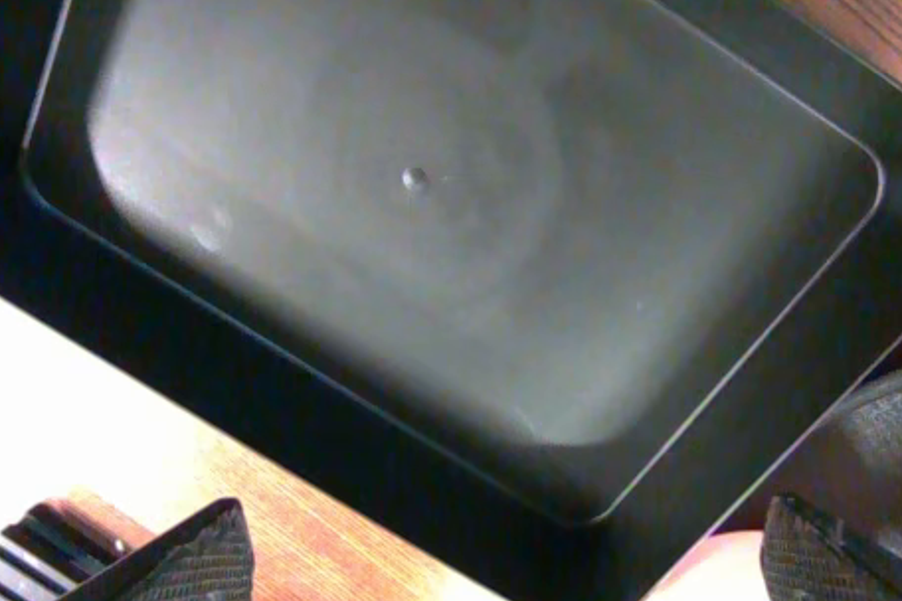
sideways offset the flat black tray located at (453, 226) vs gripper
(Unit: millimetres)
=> 20 millimetres left or so.
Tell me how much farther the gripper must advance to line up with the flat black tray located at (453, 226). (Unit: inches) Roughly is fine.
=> 5 inches along the approach axis.
